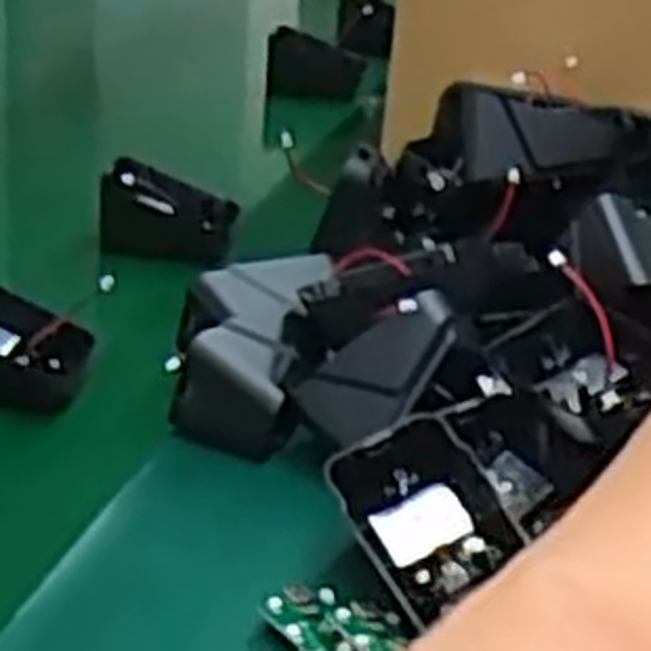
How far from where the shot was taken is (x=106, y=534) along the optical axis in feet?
1.52

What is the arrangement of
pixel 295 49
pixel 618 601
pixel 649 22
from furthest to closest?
pixel 295 49 > pixel 649 22 > pixel 618 601

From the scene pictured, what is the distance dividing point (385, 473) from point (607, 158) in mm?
206

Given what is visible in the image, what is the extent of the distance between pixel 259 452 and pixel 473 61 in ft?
0.83

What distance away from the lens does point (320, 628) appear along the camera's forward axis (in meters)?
0.42

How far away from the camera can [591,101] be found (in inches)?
26.80

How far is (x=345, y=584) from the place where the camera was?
0.45 metres

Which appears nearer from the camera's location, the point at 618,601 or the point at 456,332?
the point at 618,601

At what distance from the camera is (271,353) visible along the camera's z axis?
1.706 feet

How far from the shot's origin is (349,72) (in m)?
0.96

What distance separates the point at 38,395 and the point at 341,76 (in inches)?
18.90

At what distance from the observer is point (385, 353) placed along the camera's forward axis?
1.604 ft

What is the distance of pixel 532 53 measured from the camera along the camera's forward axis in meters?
0.67

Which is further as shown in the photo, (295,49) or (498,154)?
(295,49)

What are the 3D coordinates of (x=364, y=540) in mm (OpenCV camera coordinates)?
(11, 67, 448)

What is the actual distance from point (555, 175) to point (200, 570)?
24.5 centimetres

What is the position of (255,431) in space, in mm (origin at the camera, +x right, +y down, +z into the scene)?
(-26, 38, 516)

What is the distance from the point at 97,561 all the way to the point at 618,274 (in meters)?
0.24

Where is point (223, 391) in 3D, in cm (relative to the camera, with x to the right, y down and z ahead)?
(-3.7, 2.4, 51.5)

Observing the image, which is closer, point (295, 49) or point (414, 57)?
point (414, 57)

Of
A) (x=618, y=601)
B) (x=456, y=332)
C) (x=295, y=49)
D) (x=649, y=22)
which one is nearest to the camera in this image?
(x=618, y=601)

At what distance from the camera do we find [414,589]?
44.2 centimetres
